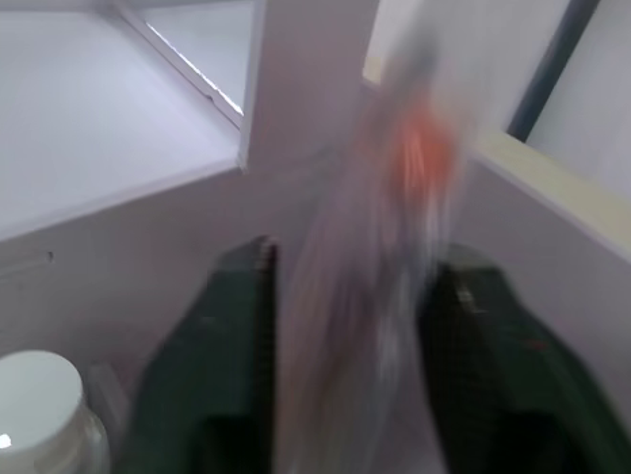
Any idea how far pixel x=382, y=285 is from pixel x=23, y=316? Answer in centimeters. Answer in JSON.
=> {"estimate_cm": 9.3}
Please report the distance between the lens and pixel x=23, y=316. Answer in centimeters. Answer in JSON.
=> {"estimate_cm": 12.6}
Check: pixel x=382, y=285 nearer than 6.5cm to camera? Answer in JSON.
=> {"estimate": false}
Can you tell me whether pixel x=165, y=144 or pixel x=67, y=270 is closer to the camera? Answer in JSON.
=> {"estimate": "pixel x=67, y=270"}
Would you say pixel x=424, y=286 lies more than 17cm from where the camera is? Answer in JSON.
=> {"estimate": false}
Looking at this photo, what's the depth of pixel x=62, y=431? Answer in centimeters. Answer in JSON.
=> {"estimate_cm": 9.7}
